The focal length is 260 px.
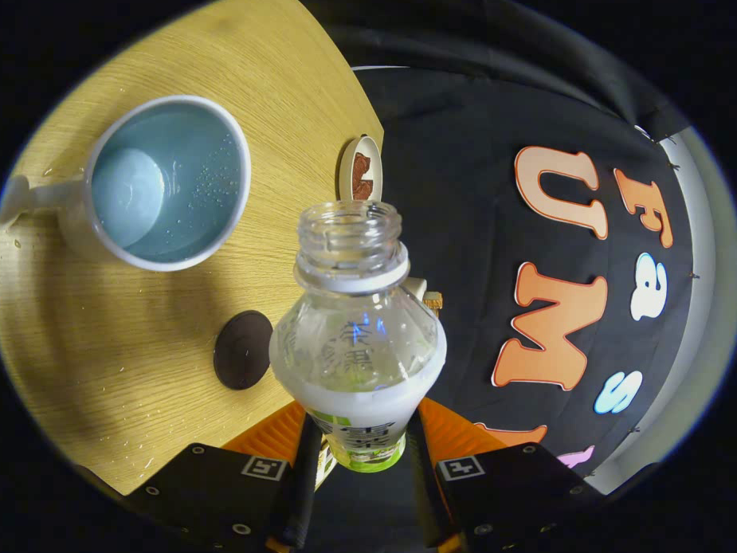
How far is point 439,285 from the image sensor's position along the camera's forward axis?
648 millimetres

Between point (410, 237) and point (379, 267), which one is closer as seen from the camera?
point (379, 267)

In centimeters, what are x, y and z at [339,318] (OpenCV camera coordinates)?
(-0.8, 1.4, 7.6)

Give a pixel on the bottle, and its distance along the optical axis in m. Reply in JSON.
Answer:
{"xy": [358, 325], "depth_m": 0.075}

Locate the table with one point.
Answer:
(128, 373)

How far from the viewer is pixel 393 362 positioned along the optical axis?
7.4cm

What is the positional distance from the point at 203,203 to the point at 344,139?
0.44m

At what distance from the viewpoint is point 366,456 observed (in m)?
0.11

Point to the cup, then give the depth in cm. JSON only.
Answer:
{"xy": [168, 182], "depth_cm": 12.3}

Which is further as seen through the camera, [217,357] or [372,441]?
[217,357]

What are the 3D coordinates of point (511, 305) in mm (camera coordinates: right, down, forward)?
(367, 82, 598)

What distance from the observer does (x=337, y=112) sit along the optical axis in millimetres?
419

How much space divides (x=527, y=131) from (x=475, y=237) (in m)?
0.50

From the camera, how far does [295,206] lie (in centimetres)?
34.7

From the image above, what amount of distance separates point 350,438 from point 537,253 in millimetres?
691

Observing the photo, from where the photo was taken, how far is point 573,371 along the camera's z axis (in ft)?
1.75

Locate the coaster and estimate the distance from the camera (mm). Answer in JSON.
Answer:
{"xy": [242, 350], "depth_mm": 261}

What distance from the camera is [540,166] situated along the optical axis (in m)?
0.60

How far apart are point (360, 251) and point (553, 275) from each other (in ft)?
2.32

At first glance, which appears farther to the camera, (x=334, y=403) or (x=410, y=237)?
(x=410, y=237)

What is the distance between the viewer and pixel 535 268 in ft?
1.93
